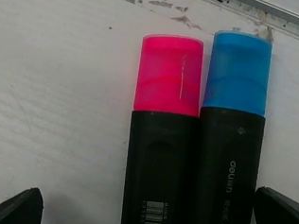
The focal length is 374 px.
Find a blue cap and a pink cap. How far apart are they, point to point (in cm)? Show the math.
Blue cap: at (238, 71), depth ≈ 14.9 cm
Pink cap: at (171, 73), depth ≈ 14.9 cm
Offset across the image ≈ 2.7 cm
Depth offset = 14.9 − 14.9 = 0.0 cm
Straight-line distance = √(offset across the image² + depth offset²) = √(2.7² + 0.0²) = 2.7 cm
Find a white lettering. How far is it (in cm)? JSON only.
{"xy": [230, 176], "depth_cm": 14.3}
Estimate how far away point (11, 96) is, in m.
0.166
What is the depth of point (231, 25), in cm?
16.7
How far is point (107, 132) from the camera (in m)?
0.163
